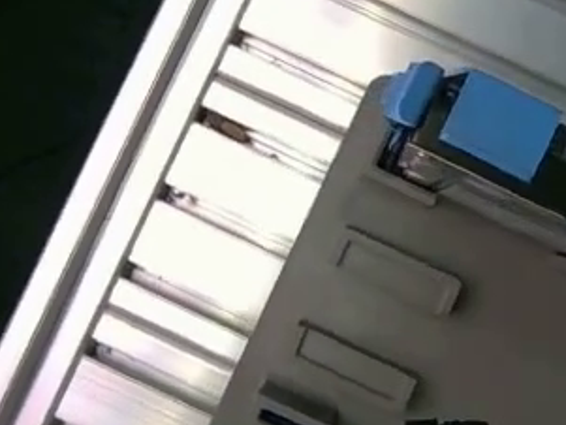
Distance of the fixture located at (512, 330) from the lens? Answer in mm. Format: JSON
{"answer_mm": 327}
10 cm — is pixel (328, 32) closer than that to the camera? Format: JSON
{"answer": false}
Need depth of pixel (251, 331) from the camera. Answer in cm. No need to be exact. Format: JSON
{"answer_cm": 35}
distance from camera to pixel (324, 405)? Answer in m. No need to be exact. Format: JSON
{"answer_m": 0.34}
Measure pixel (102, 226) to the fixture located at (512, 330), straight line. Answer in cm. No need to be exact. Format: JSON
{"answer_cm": 20}
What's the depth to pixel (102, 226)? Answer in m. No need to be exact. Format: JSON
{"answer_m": 0.37}
